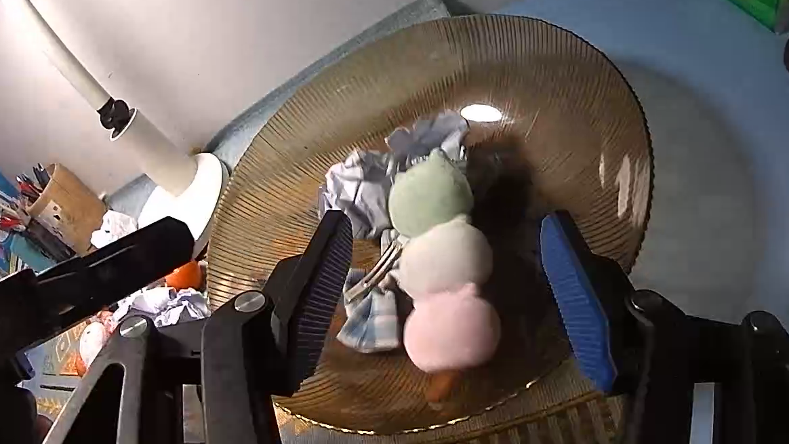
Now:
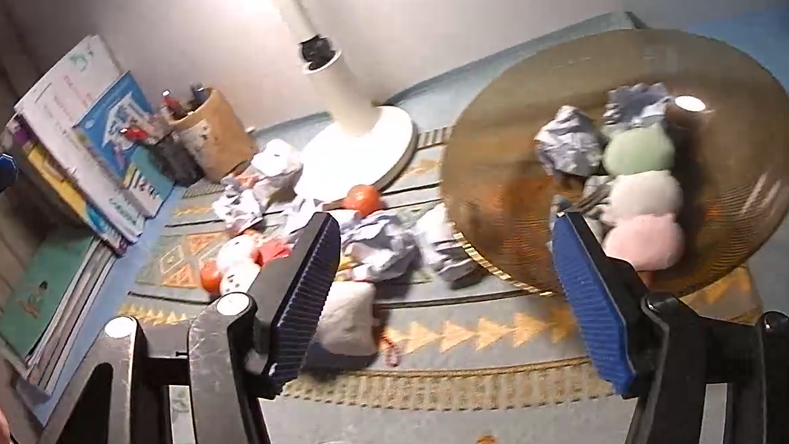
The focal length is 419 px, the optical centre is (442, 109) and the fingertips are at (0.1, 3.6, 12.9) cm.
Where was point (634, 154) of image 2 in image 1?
[417, 208]
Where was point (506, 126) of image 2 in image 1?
[288, 175]
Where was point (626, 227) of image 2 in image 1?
[416, 309]
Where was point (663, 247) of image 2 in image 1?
[463, 337]
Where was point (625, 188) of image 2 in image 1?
[412, 256]
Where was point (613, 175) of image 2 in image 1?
[403, 233]
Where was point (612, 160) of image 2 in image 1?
[395, 219]
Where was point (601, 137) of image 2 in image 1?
[387, 187]
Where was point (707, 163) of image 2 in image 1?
[541, 187]
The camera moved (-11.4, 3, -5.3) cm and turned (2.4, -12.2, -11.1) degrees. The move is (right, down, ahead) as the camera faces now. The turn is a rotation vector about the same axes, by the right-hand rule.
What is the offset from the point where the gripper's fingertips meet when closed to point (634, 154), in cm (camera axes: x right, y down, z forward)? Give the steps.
Match in image 1: (417, 208)
Lens distortion: too large to triangulate
Depth by eye ≈ 28.2 cm
Right of the camera ≈ 14.0 cm
Down from the camera ≈ 3.3 cm
From the fingertips = (right, down, depth) - fingertips = (14.0, 3.3, 28.2) - (0.1, 3.6, 12.9) = (13.9, -0.3, 15.3) cm
Would the fingertips close on that exact spot? no
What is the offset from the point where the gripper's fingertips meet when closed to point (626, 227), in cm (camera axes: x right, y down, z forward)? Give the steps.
Match in image 1: (416, 309)
Lens distortion: too large to triangulate
Depth by eye ≈ 25.3 cm
Right of the camera ≈ 12.3 cm
Down from the camera ≈ 7.9 cm
From the fingertips = (right, down, depth) - fingertips = (12.3, 7.9, 25.3) - (0.1, 3.6, 12.9) = (12.2, 4.3, 12.4) cm
Would the fingertips close on that exact spot? no
